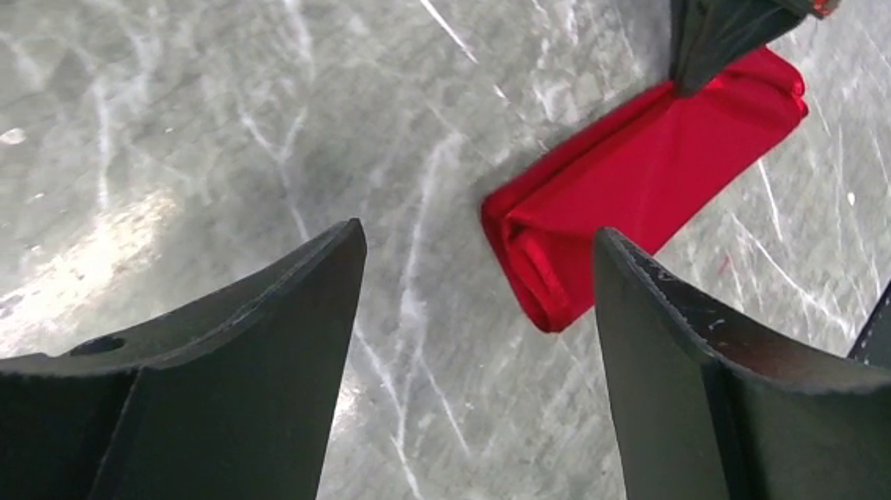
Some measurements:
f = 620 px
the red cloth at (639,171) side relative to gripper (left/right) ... right
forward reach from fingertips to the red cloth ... 5.5 inches
